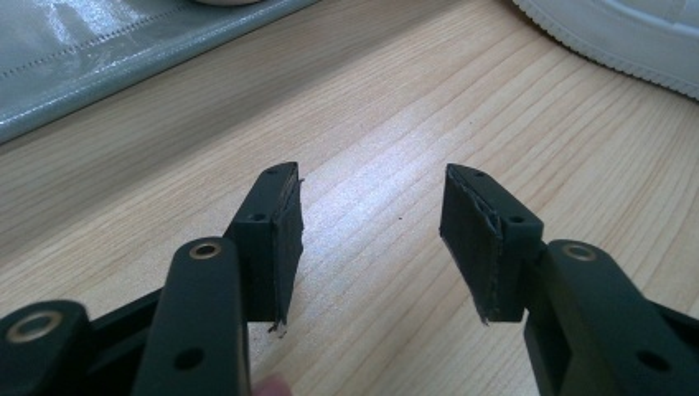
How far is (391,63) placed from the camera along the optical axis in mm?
179

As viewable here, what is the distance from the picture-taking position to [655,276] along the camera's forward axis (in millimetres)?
147

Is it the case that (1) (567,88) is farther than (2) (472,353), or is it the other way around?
(1) (567,88)

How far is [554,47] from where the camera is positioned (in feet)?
0.667

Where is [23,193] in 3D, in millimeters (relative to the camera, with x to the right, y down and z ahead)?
(-115, -2, 125)

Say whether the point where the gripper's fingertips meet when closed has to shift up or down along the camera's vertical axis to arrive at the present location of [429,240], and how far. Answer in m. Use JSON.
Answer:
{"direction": "down", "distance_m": 0.021}

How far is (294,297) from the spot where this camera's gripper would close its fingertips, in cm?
4.8

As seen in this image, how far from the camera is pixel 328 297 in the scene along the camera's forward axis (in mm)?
125

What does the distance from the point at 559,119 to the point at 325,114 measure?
118mm

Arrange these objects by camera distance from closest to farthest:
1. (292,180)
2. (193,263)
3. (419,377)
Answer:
1. (193,263)
2. (292,180)
3. (419,377)

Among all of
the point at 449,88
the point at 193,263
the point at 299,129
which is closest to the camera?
the point at 193,263

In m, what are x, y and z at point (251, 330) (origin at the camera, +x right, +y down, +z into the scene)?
(-0.032, 0.043, 0.116)

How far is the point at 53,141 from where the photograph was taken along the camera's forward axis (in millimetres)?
135

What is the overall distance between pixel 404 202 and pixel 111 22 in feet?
0.503

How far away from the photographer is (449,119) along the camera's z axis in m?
0.168

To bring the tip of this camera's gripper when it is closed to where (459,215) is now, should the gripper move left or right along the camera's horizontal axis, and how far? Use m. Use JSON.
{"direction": "right", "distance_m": 0.025}

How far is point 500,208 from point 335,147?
0.085 m

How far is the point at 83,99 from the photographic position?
0.141 m

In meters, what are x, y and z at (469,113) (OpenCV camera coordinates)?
(0.057, -0.041, 0.172)

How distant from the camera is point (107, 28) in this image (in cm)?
15.8

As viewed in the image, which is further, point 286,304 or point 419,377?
point 419,377

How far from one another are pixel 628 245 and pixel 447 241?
0.100m

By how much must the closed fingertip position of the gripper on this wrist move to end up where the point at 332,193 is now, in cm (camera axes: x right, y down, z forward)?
(-1.2, 0.3, 3.5)

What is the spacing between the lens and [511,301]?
0.267 feet

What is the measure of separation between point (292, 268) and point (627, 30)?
20.1 centimetres

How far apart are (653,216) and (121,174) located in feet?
0.741

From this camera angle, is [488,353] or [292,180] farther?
[488,353]
